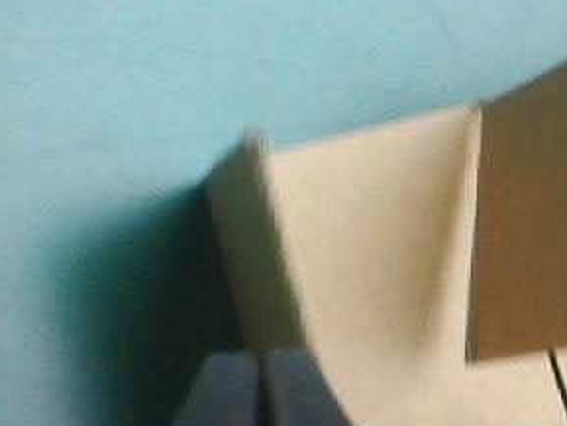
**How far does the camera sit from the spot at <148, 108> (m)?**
0.278 m

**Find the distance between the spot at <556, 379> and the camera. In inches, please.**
12.6 in

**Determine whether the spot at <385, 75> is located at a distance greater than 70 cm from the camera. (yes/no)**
No

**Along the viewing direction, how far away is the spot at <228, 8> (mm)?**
295 mm

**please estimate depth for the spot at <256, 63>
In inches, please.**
11.7 in

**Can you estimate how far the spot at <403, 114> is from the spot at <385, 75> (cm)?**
1.4 cm

